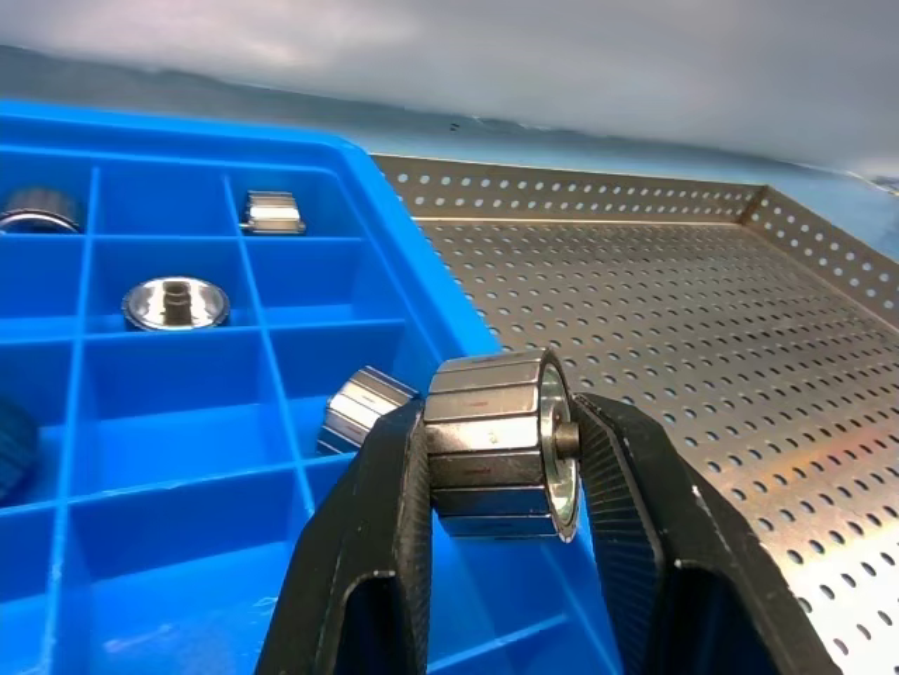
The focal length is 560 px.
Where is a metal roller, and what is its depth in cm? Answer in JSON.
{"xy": [500, 432], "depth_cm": 9.3}
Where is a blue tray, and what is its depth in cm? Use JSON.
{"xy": [148, 537], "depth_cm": 14.3}
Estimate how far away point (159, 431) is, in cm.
18.6
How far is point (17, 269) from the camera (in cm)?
20.0
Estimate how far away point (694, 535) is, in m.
0.063
